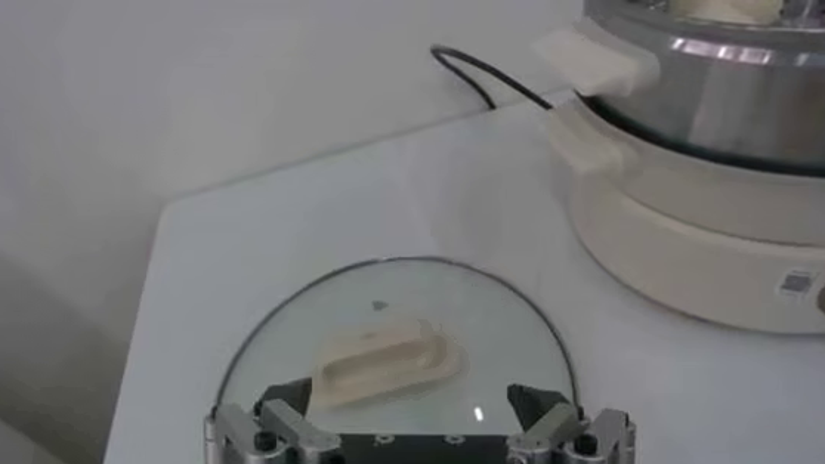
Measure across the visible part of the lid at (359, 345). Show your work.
True span: about 26.5 cm
Edge pixels: (243, 345), (562, 345)
Apparent span = 562 - 243 = 319 px
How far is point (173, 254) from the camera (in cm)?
54.7
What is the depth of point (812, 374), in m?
0.33
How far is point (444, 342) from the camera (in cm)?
36.4
